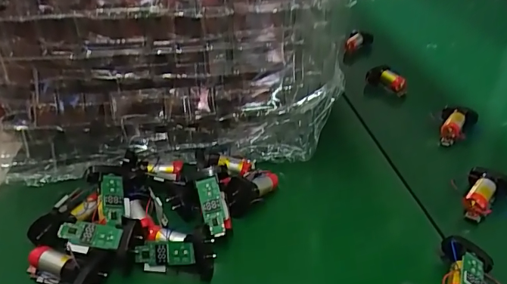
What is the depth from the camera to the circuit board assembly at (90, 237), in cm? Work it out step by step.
Edges: (58, 230), (120, 239)
True size across the view ~ 4.2 cm
Size in the image = sqrt((120 - 58)**2 + (239 - 230)**2) = 63 px
Focal length ~ 430 px
Depth = focal length * true size / size in the image = 430 * 4.2 / 63 = 28.7 cm
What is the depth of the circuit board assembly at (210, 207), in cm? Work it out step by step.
Edges: (206, 178), (218, 237)
True size across the view ~ 4.3 cm
Size in the image = sqrt((218 - 206)**2 + (237 - 178)**2) = 60 px
Depth = focal length * true size / size in the image = 430 * 4.3 / 60 = 30.8 cm
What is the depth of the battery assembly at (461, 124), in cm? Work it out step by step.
Edges: (450, 106), (450, 146)
True size across the view ~ 4.0 cm
Size in the image = 146 - 106 = 40 px
Depth = focal length * true size / size in the image = 430 * 4.0 / 40 = 43.0 cm
